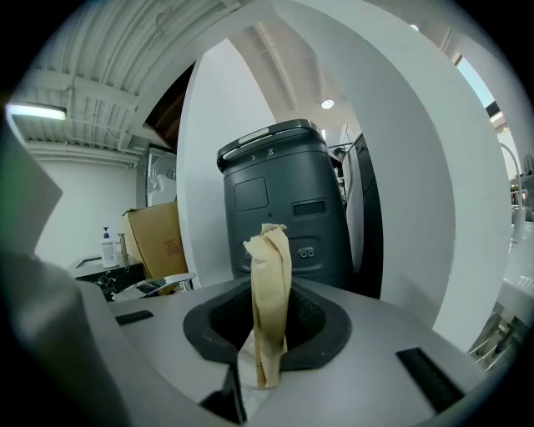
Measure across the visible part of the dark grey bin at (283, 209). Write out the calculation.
True span ≈ 50.1 cm
Edge pixels: (226, 217), (342, 200)
Span in the image = sqrt((342 - 226)^2 + (217 - 200)^2) = 117 px
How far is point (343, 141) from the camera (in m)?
4.701
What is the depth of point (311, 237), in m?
0.434
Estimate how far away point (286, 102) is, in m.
4.256
